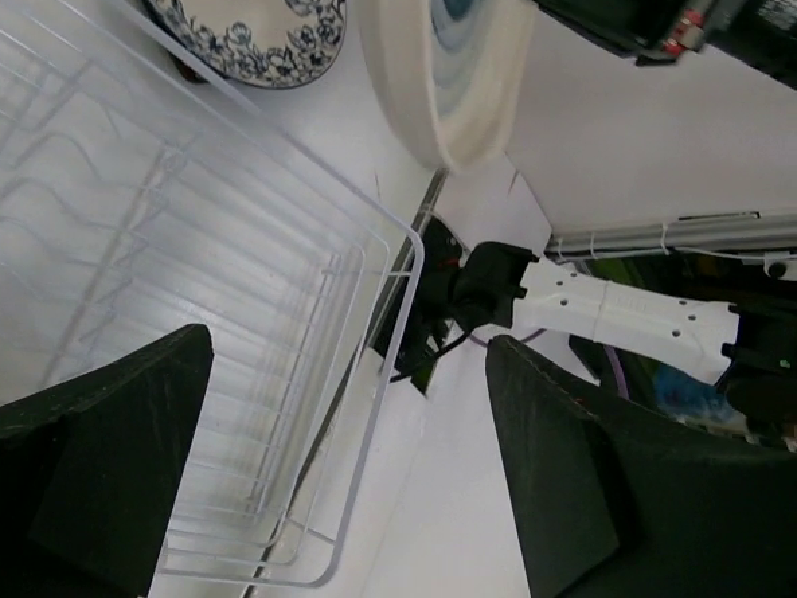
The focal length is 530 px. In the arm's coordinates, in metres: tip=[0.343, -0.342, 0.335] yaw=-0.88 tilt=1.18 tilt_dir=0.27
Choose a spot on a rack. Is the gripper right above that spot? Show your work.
Rack: at (114, 208)
Where the gripper would land: (49, 338)
Offset right in the image: about 0.038 m
Offset up in the image: about 0.102 m
Image right, in the arm's axes = (cos(yaw), sin(yaw)) = (cos(-0.88), sin(-0.88)) = (0.637, -0.771)
Image up, in the arm's axes = (-sin(yaw), cos(yaw)) = (0.771, 0.637)
Move = offset right * image right + offset up * image up = 0.038 * (0.637, -0.771) + 0.102 * (0.771, 0.637) = (0.103, 0.036) m
Goal = tip + move = (0.343, -0.342) + (0.103, 0.036) = (0.446, -0.306) m
Distance to move = sqrt(0.103^2 + 0.036^2) = 0.109 m
Lined up (within 0.02 m)? 0.109 >= 0.02, so no
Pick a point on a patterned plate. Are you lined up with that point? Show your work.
Patterned plate: at (261, 16)
Where the gripper would land: (49, 338)
Offset right in the image: about 0.140 m
Offset up in the image: about 0.295 m
Image right, in the arm's axes = (cos(yaw), sin(yaw)) = (cos(-0.88), sin(-0.88)) = (0.637, -0.771)
Image up, in the arm's axes = (-sin(yaw), cos(yaw)) = (0.771, 0.637)
Move = offset right * image right + offset up * image up = 0.140 * (0.637, -0.771) + 0.295 * (0.771, 0.637) = (0.317, 0.080) m
Goal = tip + move = (0.343, -0.342) + (0.317, 0.080) = (0.660, -0.262) m
Distance to move = sqrt(0.317^2 + 0.080^2) = 0.327 m
Lined up (within 0.02 m)? 0.327 >= 0.02, so no
